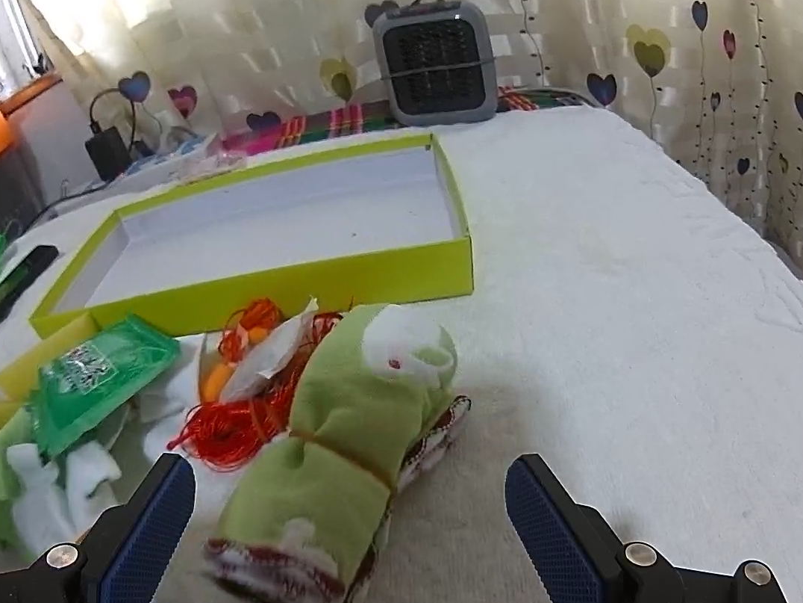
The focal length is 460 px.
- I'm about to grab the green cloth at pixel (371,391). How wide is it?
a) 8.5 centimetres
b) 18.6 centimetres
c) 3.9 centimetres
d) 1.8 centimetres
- c)
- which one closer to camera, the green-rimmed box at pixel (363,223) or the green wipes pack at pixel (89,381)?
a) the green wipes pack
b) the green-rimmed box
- a)
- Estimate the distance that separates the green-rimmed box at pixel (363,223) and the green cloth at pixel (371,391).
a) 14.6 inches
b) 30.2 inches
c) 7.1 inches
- c)
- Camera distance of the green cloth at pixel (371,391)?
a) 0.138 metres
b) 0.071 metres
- a)
